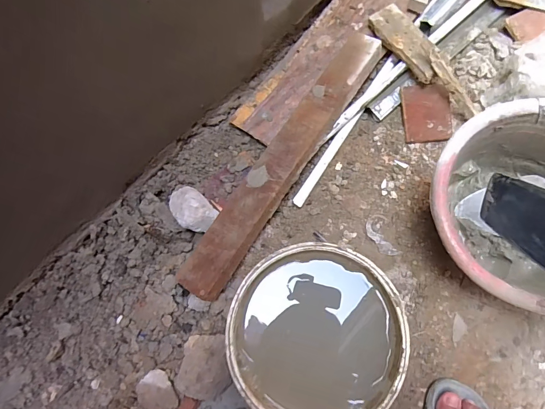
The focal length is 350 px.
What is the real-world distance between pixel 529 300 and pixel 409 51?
416 millimetres

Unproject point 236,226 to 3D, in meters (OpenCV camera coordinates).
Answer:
(-0.050, 0.033, 0.515)

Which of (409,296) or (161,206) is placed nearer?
(409,296)

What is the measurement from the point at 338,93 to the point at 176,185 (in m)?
0.304

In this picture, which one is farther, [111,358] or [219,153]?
[219,153]

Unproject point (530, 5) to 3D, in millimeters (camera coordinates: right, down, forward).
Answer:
(453, -349, 564)

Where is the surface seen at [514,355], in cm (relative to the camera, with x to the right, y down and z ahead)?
(35.2, 22.0, 46.6)

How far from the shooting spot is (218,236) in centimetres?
51.4

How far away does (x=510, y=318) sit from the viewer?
1.558 ft

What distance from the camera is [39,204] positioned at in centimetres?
49.2

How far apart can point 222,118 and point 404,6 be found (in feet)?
1.244

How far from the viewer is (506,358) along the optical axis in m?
0.467

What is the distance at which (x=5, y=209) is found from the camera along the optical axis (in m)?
0.446

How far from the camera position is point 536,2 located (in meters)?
0.561

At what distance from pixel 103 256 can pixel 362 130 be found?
464 mm

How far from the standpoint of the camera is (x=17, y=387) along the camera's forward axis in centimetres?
54.5

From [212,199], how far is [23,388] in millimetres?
383

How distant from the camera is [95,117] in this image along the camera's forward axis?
50.4 centimetres

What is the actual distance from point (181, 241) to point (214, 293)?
4.42 inches

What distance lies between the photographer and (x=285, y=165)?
527 mm

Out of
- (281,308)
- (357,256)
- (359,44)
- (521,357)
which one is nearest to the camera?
(357,256)

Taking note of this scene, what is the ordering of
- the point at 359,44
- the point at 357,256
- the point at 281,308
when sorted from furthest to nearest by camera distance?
1. the point at 281,308
2. the point at 359,44
3. the point at 357,256
